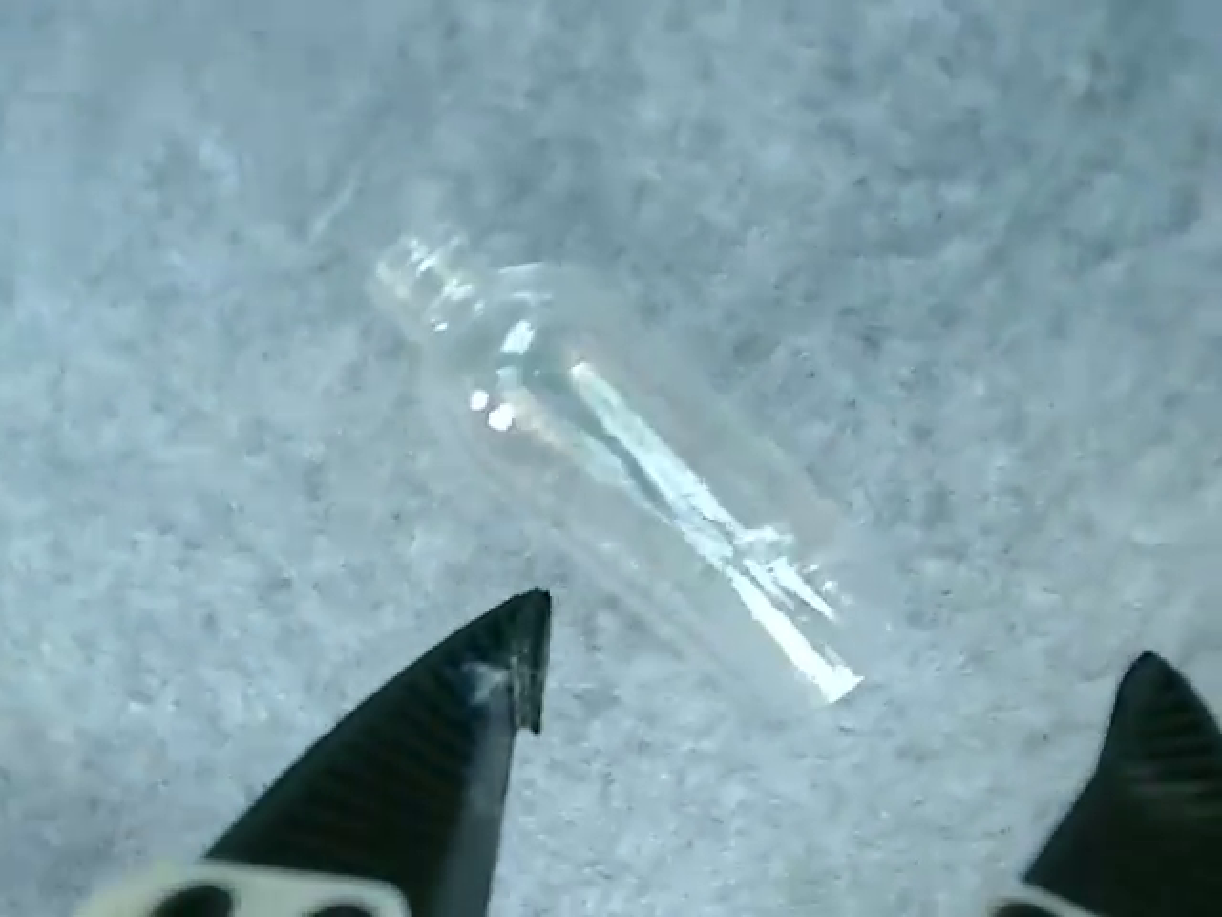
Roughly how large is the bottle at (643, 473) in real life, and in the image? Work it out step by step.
True size ~ 14.5 cm
Opposite edges: (394, 243), (864, 677)
Size in the image = sqrt((864 - 394)**2 + (677 - 243)**2) = 640 px
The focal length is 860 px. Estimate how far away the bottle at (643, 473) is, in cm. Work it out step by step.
Distance = focal length * true size / size in the image = 860 * 14.5 / 640 = 19.5 cm
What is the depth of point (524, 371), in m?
0.175
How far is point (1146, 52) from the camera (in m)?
0.145
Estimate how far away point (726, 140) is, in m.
0.154
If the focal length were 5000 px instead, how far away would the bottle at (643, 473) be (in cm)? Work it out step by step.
Distance = focal length * true size / size in the image = 5000 * 14.5 / 640 = 113.3 cm
